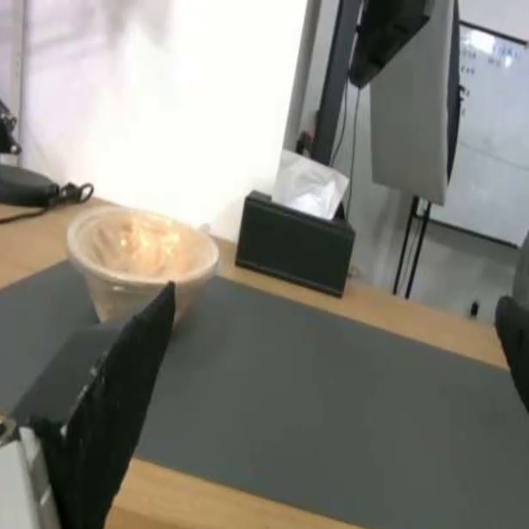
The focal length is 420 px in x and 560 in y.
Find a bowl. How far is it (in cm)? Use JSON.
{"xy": [141, 258], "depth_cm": 49.8}
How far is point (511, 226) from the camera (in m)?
2.639
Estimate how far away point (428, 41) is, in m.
1.574
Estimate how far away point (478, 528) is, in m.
0.318
